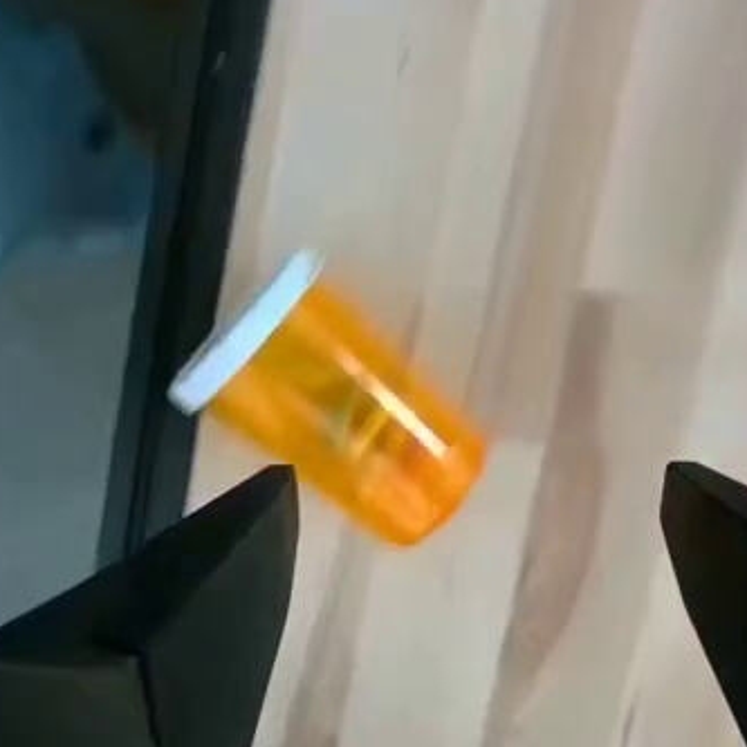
What distance along the pointing axis separates the jaws from the orange white-capped medicine bottle? Roughly is fine. Reply in plain English.
Answer: It's 2 inches.
Operator check: the orange white-capped medicine bottle left or right of TCP? Reply in plain English.
Answer: Easy: left.
